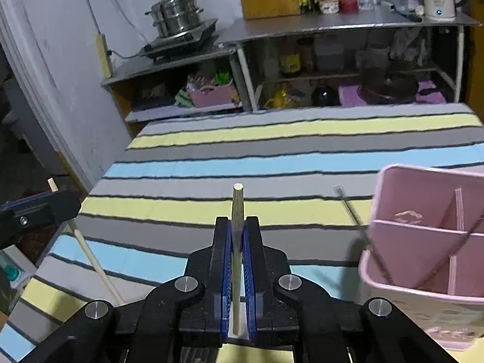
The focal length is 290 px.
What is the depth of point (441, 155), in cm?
37.2
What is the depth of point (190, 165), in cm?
52.7
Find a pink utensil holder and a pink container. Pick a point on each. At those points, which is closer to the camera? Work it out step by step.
Pink utensil holder: pixel (424, 212), depth ~ 21.0 cm
Pink container: pixel (207, 95), depth ~ 131.6 cm
Depths: 21.0 < 131.6
Answer: pink utensil holder
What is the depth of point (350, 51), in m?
1.388
